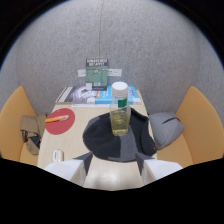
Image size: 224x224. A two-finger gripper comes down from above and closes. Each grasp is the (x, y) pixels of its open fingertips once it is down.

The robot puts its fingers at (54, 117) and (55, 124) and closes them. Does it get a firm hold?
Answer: Yes

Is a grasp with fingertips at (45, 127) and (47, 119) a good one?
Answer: No

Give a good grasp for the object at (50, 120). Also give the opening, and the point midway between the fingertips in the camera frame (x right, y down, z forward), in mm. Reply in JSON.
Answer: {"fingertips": [[59, 124], [60, 115]], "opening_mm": 60, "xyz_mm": [-257, 36, 374]}

